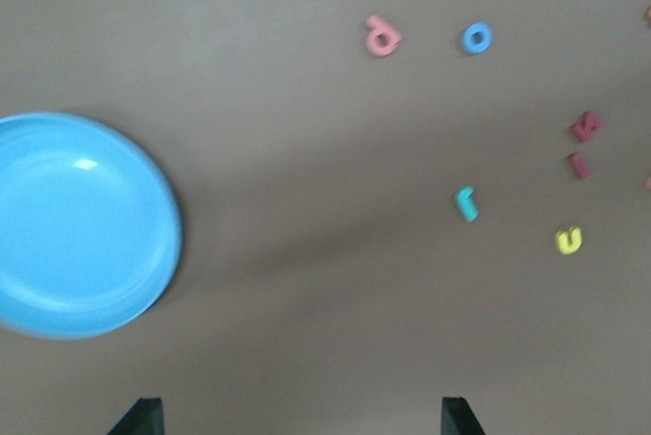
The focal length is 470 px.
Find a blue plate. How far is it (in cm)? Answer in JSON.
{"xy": [60, 221], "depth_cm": 41.5}
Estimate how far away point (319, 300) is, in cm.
47.4
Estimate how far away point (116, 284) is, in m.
0.435
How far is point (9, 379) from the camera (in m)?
0.450
